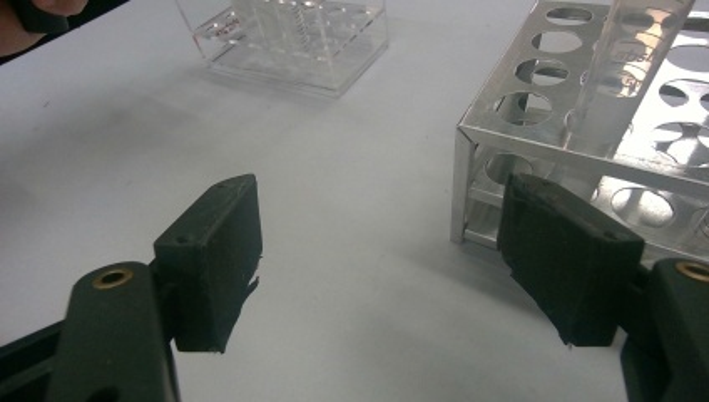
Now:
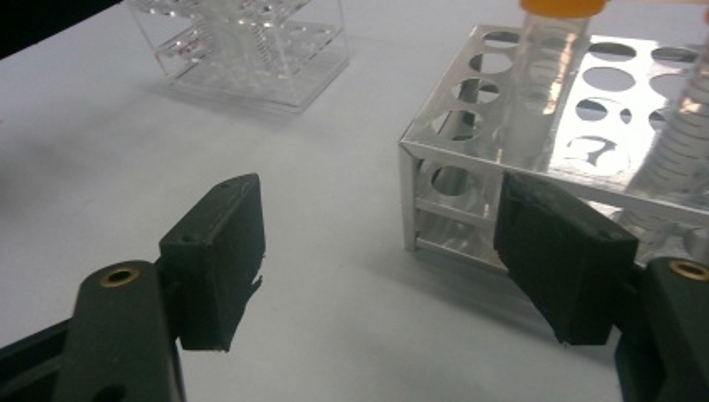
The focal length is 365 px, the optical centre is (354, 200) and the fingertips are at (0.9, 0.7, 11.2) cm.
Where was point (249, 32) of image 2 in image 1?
[289, 12]
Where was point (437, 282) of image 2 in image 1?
[485, 276]
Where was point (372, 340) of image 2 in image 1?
[415, 335]
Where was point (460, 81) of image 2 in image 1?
[524, 61]
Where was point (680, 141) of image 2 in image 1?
out of view
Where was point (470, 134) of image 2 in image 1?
[535, 119]
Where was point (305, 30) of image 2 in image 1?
[344, 11]
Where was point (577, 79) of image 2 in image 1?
[665, 58]
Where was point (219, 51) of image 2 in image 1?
[257, 32]
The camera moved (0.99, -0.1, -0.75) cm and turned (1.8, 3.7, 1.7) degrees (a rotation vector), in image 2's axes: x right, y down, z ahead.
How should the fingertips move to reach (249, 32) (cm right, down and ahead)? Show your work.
Same point in image 1: (289, 12)
Lens distortion: small
Without the rotation = (289, 12) rotated by (-1.8, -3.7, -1.7) degrees = (260, 26)
Parallax in x = 260 - 249 = 11 px
Pixels from centre = 260 - 354 = -94 px
Depth = (focal length * move right - pixels from centre * move ahead) / parallax = (365 * 0.99 - (-94) * (-0.75)) / 11 = (361.35 - 70.5) / 11 = 290.85 / 11 = 26.4 cm
Right of the camera = (x - centre x) * depth / focal length = (249 - 354) * 26.4 / 365 = -7.6 cm
Down from the camera = (y - centre y) * depth / focal length = (32 - 200) * 26.4 / 365 = -12.2 cm
Offset = (right, down, depth) - fingertips = (-7.6, -12.2, 26.4) - (0.9, 0.7, 11.2) = (-8.5, -12.9, 15.2) cm
Would closing now pinch that exact spot? no
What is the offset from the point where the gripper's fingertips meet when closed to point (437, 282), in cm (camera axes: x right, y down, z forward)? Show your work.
Same point in image 1: (485, 276)
Lens distortion: small
Without the rotation = (485, 276) rotated by (-1.8, -3.7, -1.7) degrees = (462, 283)
Parallax in x = 462 - 437 = 25 px
Pixels from centre = 462 - 354 = 108 px
Depth = (focal length * move right - pixels from centre * move ahead) / parallax = (365 * 0.99 - 108 * (-0.75)) / 25 = (361.35 - (-81)) / 25 = 442.35 / 25 = 17.7 cm
Right of the camera = (x - centre x) * depth / focal length = (437 - 354) * 17.7 / 365 = 4.0 cm
Down from the camera = (y - centre y) * depth / focal length = (282 - 200) * 17.7 / 365 = 4.0 cm
Offset = (right, down, depth) - fingertips = (4.0, 4.0, 17.7) - (0.9, 0.7, 11.2) = (3.1, 3.3, 6.5) cm
Would closing now pinch that exact spot? no
